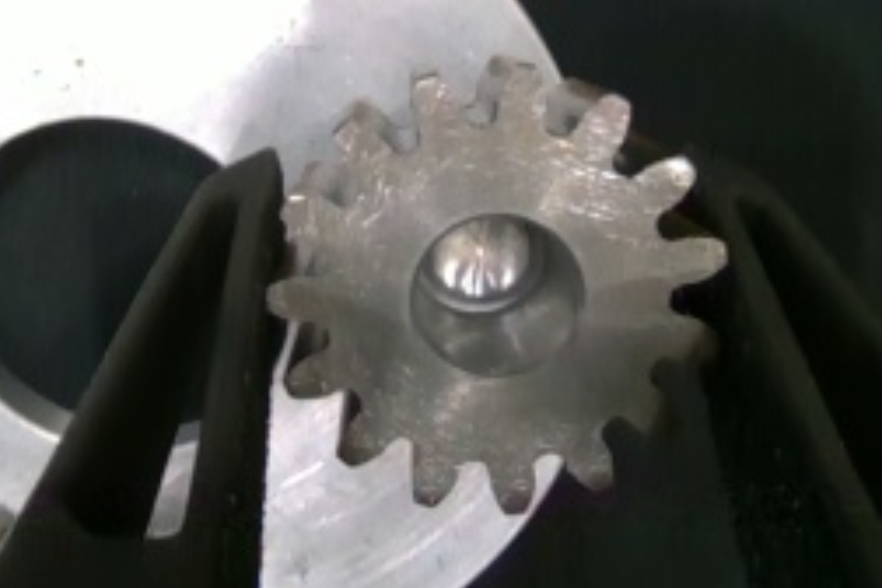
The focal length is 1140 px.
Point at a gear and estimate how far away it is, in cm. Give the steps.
Location: (512, 365)
Edge pixels: (382, 454), (603, 97)
Size in pixels = sqrt((603 - 382)^2 + (454 - 97)^2) = 420 px
Real size: about 3.8 cm
Distance = focal length * real size / size in pixels = 1140 * 3.8 / 420 = 10.3 cm
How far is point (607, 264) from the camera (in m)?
0.099
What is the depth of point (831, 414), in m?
0.085
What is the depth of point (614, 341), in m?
0.101
